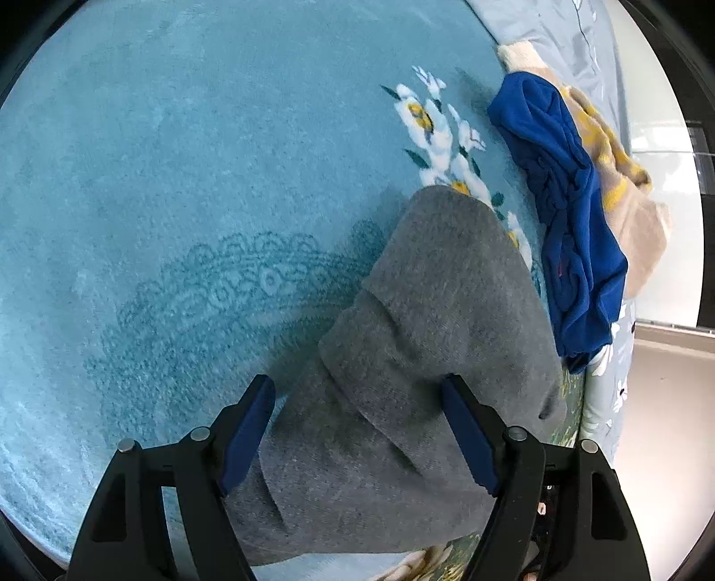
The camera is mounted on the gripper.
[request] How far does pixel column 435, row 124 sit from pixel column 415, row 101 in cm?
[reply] 2.3 centimeters
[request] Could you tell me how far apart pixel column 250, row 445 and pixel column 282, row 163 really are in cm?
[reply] 12.1 centimeters
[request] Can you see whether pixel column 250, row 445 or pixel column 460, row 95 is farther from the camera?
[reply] pixel column 460, row 95
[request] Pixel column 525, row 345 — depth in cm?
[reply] 12.2 centimeters
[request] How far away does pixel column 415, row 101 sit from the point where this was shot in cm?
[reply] 15.2 centimeters
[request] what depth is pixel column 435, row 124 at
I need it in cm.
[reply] 16.2 centimeters
